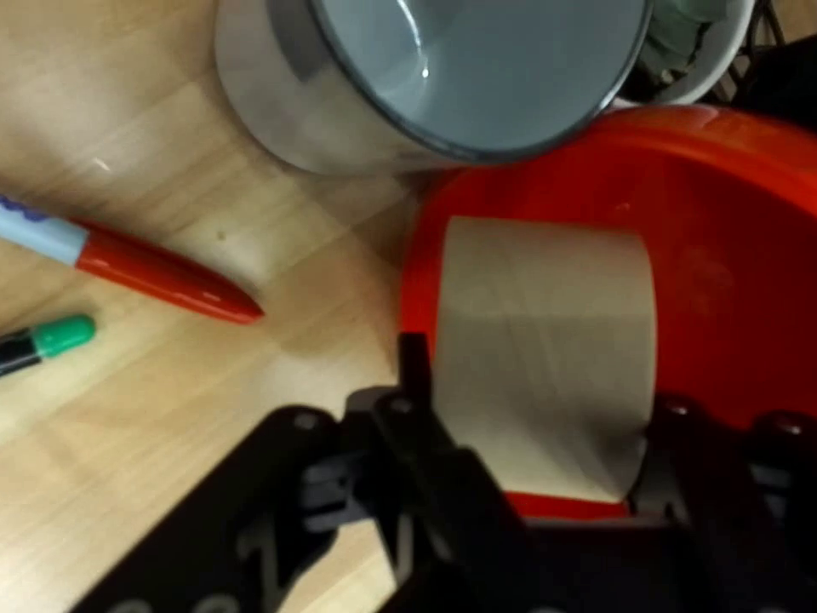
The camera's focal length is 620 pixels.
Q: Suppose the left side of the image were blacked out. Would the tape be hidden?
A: no
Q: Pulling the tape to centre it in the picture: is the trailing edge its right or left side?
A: right
